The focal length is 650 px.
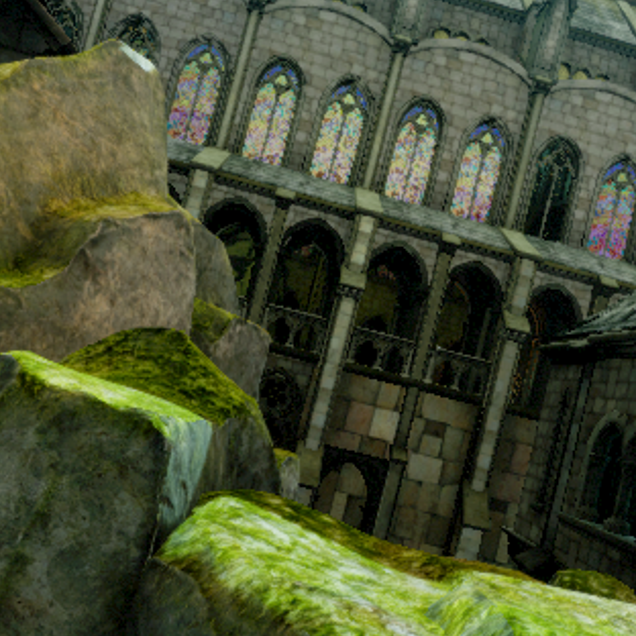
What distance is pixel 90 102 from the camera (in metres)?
5.78

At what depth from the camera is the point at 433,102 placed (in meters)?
27.6

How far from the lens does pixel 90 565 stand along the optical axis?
6.83 ft

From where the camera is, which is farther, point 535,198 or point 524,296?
point 535,198

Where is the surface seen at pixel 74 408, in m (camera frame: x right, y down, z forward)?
(-0.87, 0.33, 2.27)

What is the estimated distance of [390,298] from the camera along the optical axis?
43123mm

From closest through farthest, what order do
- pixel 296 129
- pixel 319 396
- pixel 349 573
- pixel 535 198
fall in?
1. pixel 349 573
2. pixel 319 396
3. pixel 296 129
4. pixel 535 198

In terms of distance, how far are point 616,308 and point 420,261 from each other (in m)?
10.4

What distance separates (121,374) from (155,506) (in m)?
1.18

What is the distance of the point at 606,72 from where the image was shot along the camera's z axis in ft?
106

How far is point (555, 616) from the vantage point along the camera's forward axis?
195 cm

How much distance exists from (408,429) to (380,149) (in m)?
11.4

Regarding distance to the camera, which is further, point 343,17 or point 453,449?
point 343,17

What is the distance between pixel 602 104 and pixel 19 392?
30.5 metres

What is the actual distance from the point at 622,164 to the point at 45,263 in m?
28.7

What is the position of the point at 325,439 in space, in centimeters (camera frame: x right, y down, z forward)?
(22, 425, 2241)

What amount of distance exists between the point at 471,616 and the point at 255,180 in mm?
22586

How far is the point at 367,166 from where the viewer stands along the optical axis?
2658 centimetres

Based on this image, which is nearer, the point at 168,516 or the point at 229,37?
the point at 168,516

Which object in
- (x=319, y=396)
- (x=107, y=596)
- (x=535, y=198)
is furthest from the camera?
(x=535, y=198)

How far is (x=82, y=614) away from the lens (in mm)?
2025

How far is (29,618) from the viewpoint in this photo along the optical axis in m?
2.00

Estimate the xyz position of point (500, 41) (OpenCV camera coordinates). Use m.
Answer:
(8.51, -12.87, 31.76)
